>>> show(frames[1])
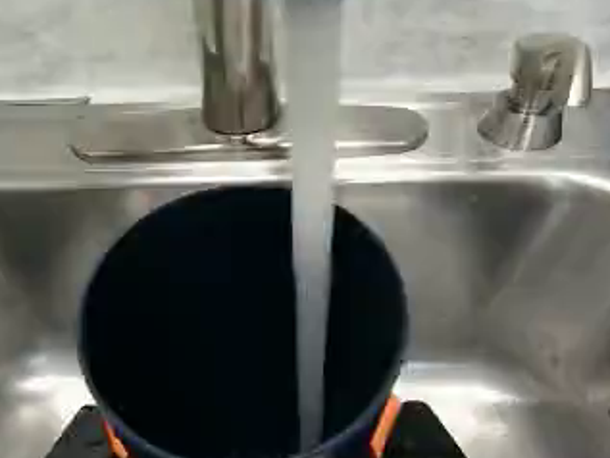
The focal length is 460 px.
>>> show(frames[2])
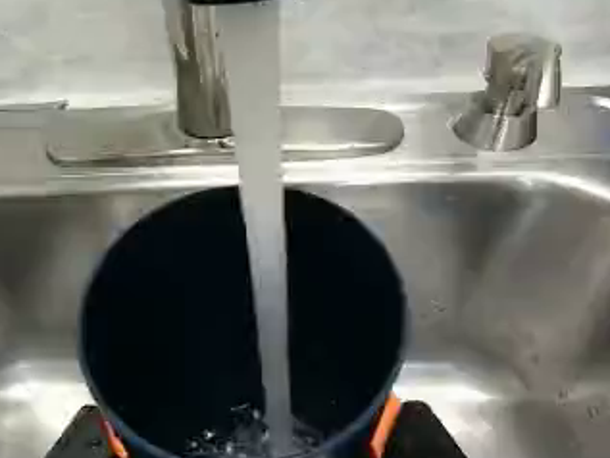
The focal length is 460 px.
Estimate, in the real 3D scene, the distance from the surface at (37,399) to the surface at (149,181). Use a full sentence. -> Taking depth into account, the surface at (37,399) and the surface at (149,181) are 24.7 cm apart.
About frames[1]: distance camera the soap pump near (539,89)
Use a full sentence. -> From where the picture was taken, the soap pump near (539,89) is about 32.8 cm away.
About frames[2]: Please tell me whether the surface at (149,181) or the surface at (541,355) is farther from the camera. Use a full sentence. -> Between the surface at (149,181) and the surface at (541,355), the one lying at greater depth is the surface at (541,355).
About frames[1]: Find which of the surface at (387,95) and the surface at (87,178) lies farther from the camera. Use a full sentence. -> Ranking the surface at (387,95) and the surface at (87,178) by depth, the farther comes out as the surface at (387,95).
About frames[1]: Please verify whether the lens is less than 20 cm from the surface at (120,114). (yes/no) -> no
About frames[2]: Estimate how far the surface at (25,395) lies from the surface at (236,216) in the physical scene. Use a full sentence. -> The vector from the surface at (236,216) to the surface at (25,395) has a length of 38.0 cm.
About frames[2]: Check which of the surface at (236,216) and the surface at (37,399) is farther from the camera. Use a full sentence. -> Comparing how far the surface at (236,216) and the surface at (37,399) are from the camera, the farther is the surface at (37,399).
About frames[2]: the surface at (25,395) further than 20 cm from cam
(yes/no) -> yes
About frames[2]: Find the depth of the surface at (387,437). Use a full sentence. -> The distance between the lens and the surface at (387,437) is 12.9 cm.
